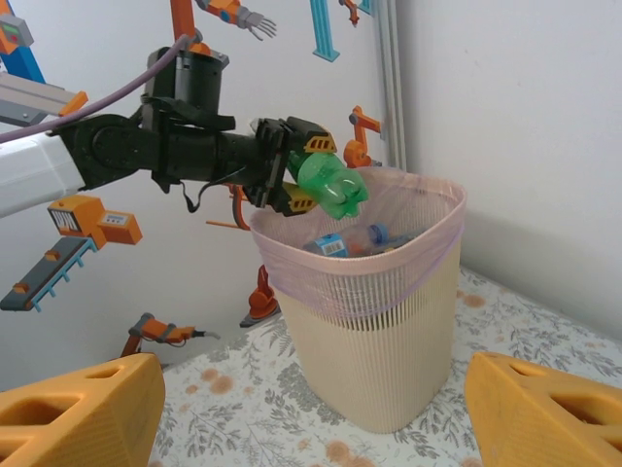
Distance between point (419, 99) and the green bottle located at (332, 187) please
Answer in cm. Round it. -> It comes to 54 cm.
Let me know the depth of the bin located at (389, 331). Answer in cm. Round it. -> Around 43 cm.
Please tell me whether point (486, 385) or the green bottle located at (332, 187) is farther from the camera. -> The green bottle located at (332, 187) is further away.
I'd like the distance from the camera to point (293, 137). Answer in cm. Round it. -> It's 42 cm away.
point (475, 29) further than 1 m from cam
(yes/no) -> no
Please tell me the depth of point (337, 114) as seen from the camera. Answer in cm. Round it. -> The camera is 82 cm from point (337, 114).
